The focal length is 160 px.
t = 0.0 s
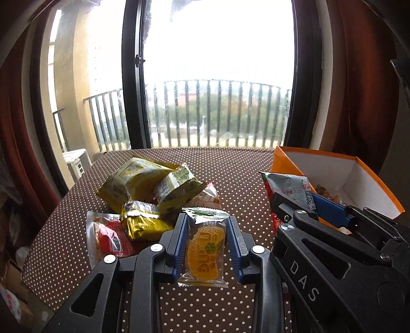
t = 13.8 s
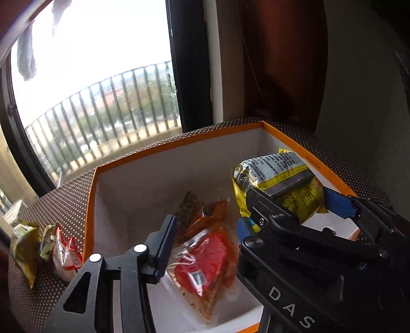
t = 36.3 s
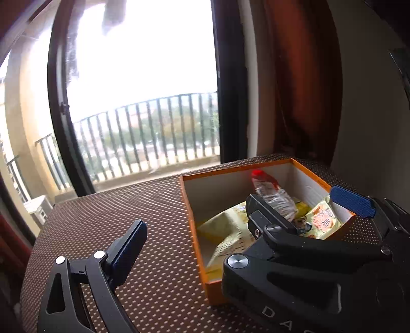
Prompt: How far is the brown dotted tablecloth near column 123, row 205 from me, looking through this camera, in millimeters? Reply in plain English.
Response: Around 448 mm.

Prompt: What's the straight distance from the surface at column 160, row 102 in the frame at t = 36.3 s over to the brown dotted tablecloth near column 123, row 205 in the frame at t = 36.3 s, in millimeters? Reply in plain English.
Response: About 426 mm.

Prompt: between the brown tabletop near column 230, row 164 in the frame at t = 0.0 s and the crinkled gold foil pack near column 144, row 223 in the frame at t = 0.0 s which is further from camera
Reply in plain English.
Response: Looks like the brown tabletop.

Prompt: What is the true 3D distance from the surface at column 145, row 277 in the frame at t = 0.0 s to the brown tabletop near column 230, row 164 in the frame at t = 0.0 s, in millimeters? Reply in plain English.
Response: The distance is about 422 mm.

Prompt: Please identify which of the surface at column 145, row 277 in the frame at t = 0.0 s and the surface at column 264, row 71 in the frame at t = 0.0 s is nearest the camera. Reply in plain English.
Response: The surface at column 145, row 277 in the frame at t = 0.0 s, by the look of it.

